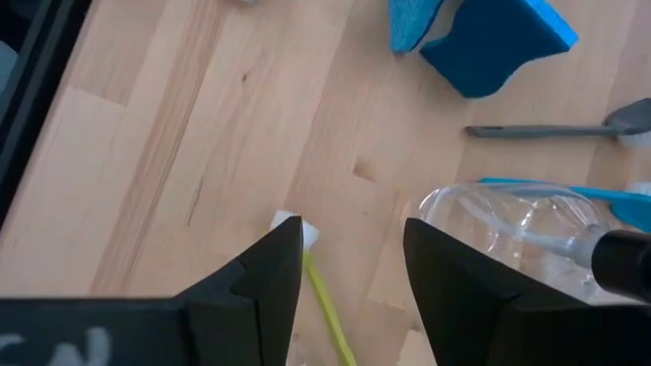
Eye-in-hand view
Which vertical edge of the frame is not the closest one to the bottle at [532, 224], left or right? -> left
Would the black pump cap at [623, 249] be cut away before the middle if you cropped the photo bit by bit from its right side? -> yes
Suppose the photo fades out column by column, beginning on the left. Is the black pump cap at [623, 249] gone before the middle of the picture? -> no
